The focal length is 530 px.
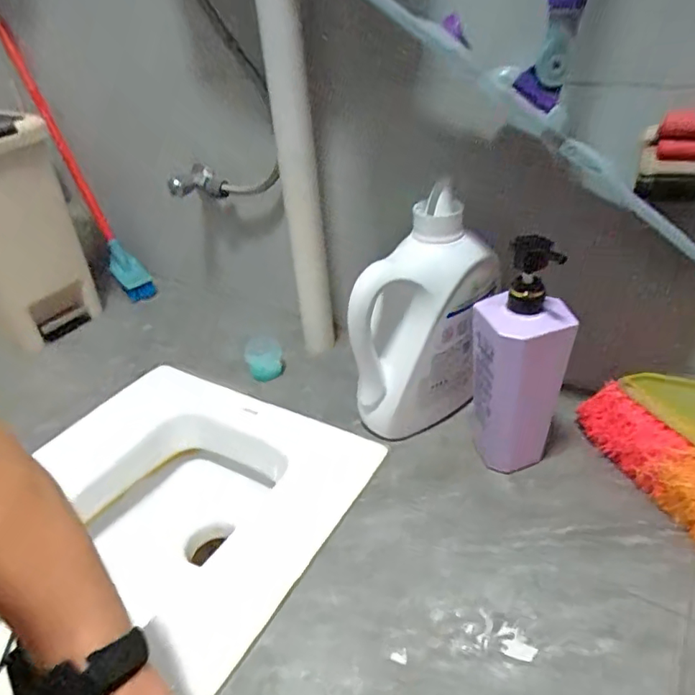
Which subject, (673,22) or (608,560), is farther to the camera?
(608,560)

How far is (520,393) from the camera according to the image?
1.959 feet

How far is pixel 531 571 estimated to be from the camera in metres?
0.520

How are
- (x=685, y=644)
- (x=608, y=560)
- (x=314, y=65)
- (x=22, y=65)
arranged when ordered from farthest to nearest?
(x=22, y=65), (x=314, y=65), (x=608, y=560), (x=685, y=644)

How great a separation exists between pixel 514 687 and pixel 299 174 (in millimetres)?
747

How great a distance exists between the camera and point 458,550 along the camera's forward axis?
552mm

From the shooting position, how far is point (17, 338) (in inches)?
35.30

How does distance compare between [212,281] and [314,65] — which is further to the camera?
[212,281]

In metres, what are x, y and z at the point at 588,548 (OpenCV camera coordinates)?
(0.246, 0.205, 0.531)

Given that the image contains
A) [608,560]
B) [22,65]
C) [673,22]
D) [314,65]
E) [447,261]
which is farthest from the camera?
[22,65]

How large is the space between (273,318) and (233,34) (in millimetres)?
462

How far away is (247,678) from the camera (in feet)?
1.514

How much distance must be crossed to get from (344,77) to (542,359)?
0.441 metres

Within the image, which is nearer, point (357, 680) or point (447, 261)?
point (357, 680)

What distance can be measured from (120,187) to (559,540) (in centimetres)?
97.8

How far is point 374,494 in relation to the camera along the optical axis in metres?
0.643

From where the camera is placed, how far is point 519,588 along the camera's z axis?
0.508 metres

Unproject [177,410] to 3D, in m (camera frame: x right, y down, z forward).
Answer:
(-0.256, 0.095, 0.796)

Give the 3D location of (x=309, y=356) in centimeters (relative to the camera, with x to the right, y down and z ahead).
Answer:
(-6.8, 1.6, 94.8)

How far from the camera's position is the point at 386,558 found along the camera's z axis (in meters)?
0.551

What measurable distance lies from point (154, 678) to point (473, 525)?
35.1 cm

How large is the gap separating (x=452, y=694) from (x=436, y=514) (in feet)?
0.620

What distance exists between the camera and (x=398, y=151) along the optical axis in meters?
0.758
